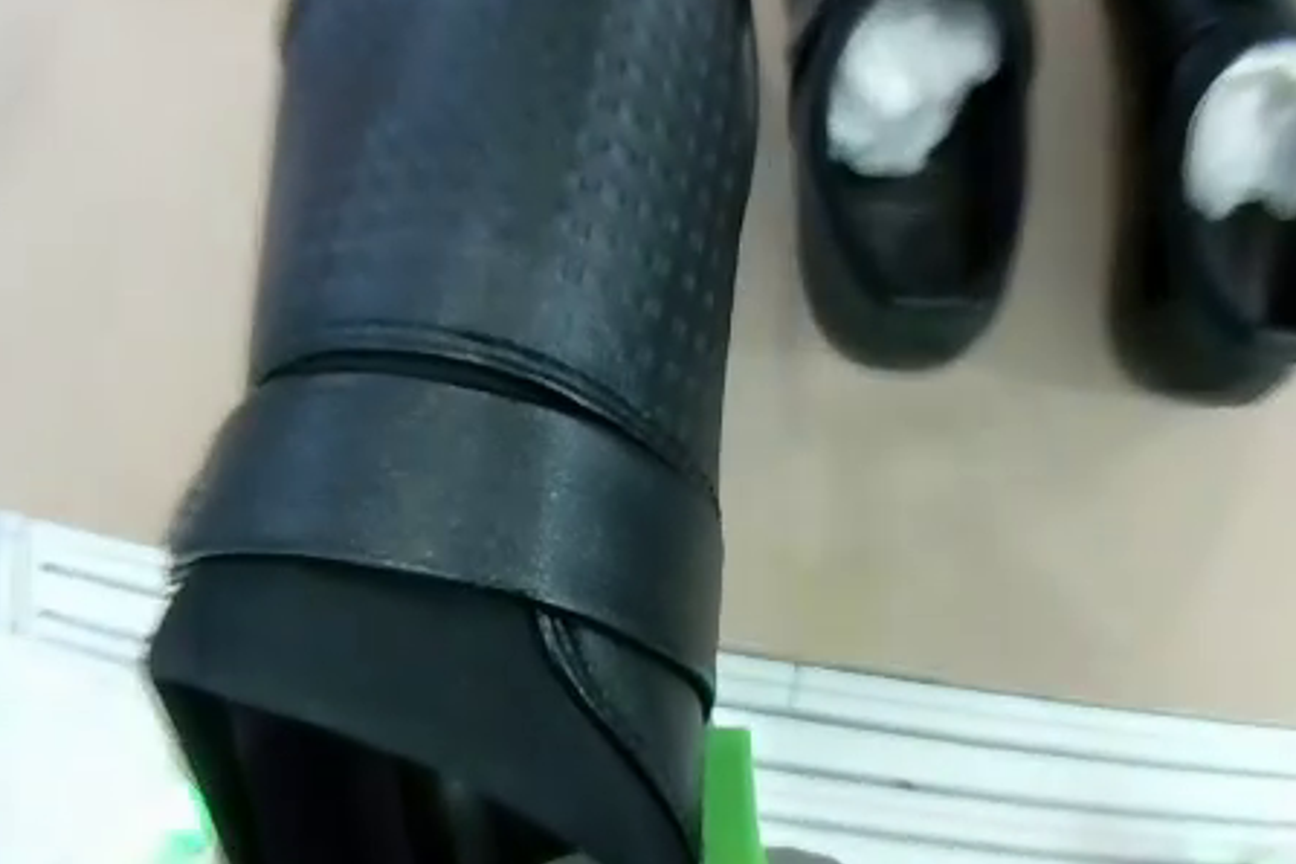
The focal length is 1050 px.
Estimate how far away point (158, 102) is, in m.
0.41
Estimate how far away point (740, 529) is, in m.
0.41
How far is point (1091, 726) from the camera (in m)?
0.53
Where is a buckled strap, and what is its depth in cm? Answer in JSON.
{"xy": [389, 474], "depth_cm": 10.4}
